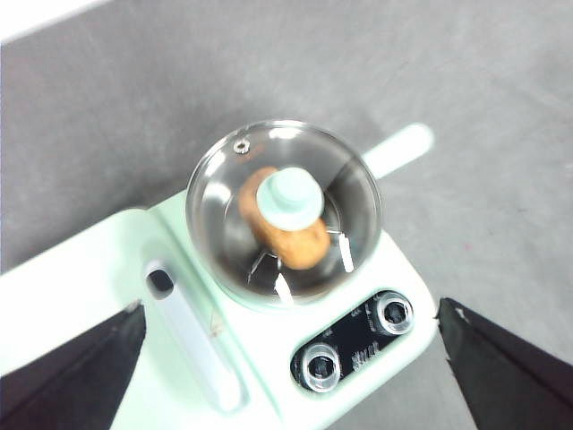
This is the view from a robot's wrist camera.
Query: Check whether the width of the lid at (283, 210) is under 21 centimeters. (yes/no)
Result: Yes.
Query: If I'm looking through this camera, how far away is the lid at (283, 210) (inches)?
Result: 11.4 inches.
